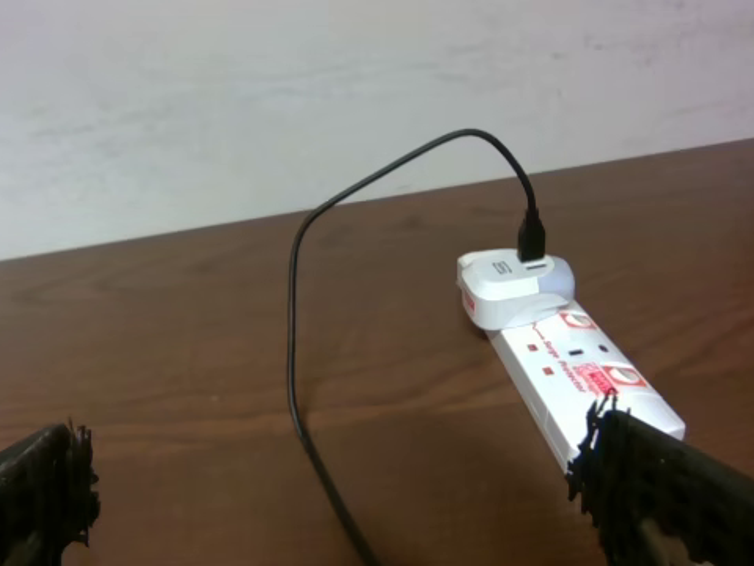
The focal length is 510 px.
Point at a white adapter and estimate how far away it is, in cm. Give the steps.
Position in the image: (514, 291)
Edge pixels: (462, 294), (574, 279)
Apparent size = √((574 - 462)² + (294 - 279)²) = 113 px
True size ≈ 7.7 cm
Distance = focal length × true size / apparent size = 510 × 7.7 / 113 = 34.8 cm
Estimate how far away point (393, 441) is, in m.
0.306
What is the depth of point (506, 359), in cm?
33.7
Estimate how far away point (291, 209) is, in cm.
62.5
